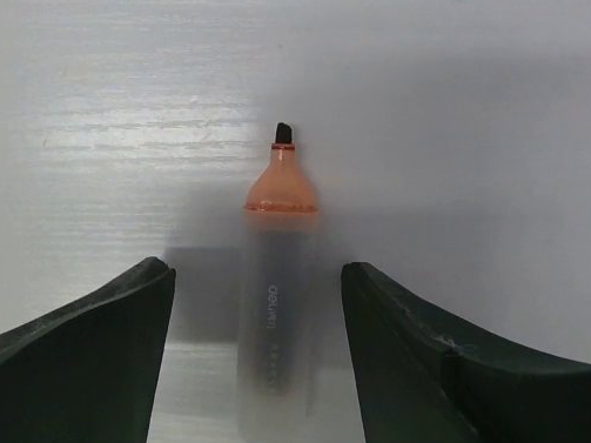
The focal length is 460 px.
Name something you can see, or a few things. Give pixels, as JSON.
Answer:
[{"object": "see-through pen", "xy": [276, 321]}]

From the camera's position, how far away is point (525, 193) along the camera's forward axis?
6.00 inches

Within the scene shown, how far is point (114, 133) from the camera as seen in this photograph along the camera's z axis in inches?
5.80

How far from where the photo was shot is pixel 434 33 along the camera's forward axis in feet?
0.470

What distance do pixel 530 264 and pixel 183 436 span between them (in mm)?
135

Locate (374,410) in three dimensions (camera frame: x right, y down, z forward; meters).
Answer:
(0.019, 0.045, 0.112)

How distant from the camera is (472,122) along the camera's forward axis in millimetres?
148

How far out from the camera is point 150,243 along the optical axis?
0.505ft

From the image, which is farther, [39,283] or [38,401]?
[39,283]

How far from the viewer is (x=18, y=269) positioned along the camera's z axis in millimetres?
155

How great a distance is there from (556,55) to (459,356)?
4.59 inches

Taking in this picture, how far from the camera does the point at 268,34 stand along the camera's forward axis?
14.3cm

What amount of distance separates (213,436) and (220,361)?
0.097 feet

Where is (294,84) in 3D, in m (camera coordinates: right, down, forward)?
(0.000, -0.044, 0.145)

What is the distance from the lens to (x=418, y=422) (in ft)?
0.268

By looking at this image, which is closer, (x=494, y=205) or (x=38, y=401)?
(x=38, y=401)

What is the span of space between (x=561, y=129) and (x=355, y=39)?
0.232 ft
